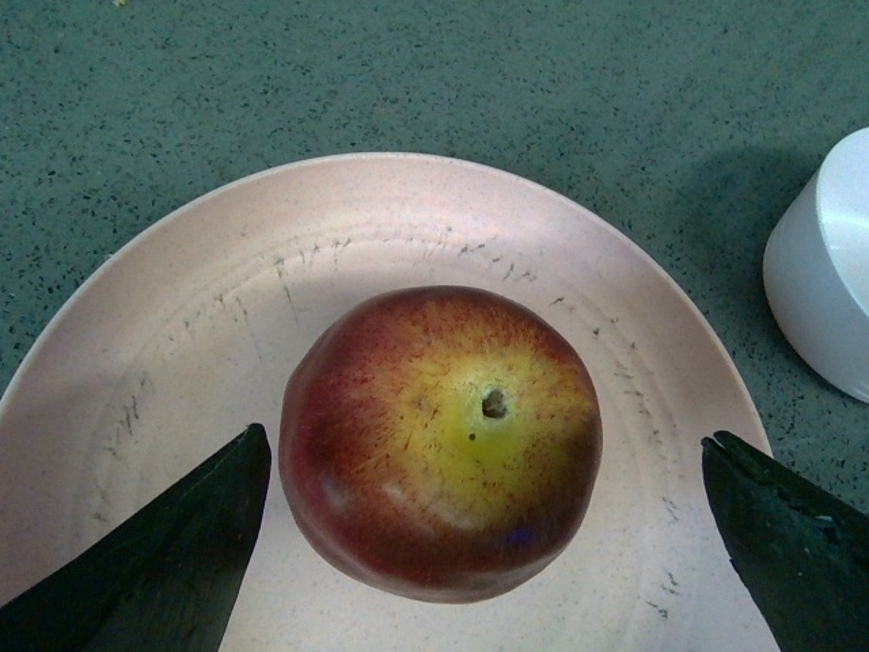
Along the camera's depth axis, the plate @ column 177, row 347 relative to the apple is farther.
depth from camera, the apple vs the bowl @ column 816, row 257: closer
To place the plate @ column 177, row 347 at the apple, the robot would have to move it horizontally to the right in the image.
compared to the bowl @ column 816, row 257, the plate @ column 177, row 347 is more to the left in this shot.
In this shot, the vertical image direction of the apple with respect to the bowl @ column 816, row 257 is down.
Considering only the image's vertical axis, the way the plate @ column 177, row 347 lies from the apple is up.
